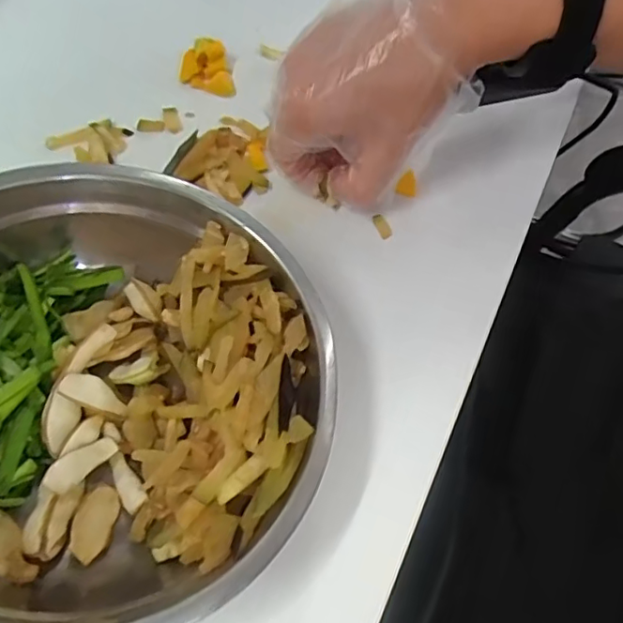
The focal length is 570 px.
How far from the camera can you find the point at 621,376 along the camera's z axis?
437mm

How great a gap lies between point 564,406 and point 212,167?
1.052 ft

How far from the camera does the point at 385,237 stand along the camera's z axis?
1.104 ft

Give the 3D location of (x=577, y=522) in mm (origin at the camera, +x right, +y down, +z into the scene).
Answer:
(199, 157, 424)

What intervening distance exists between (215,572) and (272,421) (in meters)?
0.06

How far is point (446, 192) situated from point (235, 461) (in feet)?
0.70

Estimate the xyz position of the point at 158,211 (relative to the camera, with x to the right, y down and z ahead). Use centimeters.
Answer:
(-7.6, -5.0, 28.1)

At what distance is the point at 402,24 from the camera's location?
0.27m

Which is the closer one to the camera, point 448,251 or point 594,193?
point 448,251

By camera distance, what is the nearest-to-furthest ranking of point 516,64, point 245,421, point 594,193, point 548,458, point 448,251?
point 245,421 < point 516,64 < point 448,251 < point 548,458 < point 594,193

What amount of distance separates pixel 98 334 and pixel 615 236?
111.6 centimetres

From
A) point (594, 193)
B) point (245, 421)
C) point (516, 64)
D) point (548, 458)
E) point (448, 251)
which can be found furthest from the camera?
point (594, 193)

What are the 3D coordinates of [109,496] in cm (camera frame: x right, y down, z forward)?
(-9.0, 8.3, 25.4)

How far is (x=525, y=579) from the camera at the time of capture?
0.41 m

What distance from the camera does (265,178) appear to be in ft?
1.17

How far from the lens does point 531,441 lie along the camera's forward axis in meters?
0.45

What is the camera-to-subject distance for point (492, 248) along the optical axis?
1.103 feet

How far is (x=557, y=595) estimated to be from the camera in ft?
1.33

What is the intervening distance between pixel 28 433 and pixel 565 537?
0.37 meters

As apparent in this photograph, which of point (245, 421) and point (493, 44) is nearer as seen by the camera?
point (245, 421)

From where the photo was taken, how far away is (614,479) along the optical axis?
16.78 inches

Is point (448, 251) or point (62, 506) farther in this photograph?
point (448, 251)

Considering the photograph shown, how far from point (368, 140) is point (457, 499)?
0.29 m
